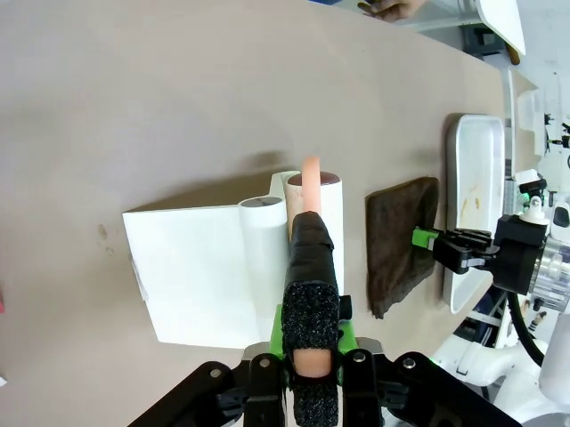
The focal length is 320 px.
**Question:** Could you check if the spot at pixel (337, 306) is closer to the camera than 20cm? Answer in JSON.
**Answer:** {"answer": true}

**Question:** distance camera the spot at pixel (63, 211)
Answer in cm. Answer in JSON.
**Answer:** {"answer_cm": 17.1}

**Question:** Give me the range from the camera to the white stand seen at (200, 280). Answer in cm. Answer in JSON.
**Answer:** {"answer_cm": 19.7}

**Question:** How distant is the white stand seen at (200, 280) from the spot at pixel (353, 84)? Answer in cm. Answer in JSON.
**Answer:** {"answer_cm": 24.5}

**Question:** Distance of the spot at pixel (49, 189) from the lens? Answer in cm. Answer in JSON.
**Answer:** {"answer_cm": 16.3}

